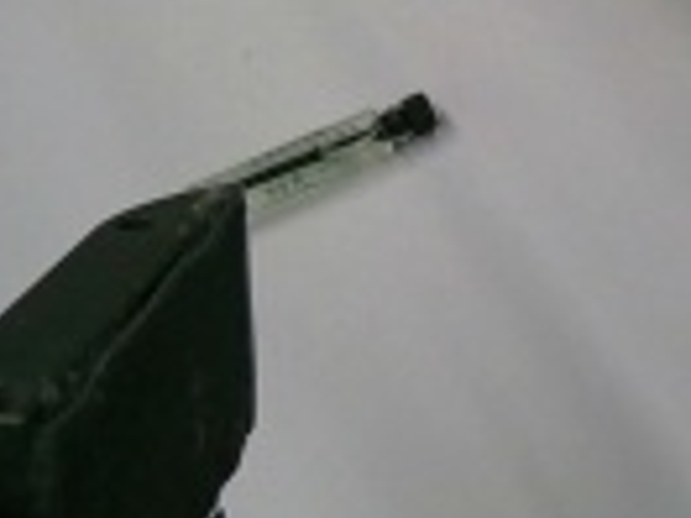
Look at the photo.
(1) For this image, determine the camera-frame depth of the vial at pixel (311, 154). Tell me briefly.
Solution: Roughly 236 millimeters.
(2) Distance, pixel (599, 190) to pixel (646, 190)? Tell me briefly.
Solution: Just about 9 millimeters.
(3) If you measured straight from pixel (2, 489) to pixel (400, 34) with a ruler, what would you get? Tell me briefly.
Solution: About 194 millimeters, straight-line.
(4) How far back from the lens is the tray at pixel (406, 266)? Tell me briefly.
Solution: I can't spot any tray.
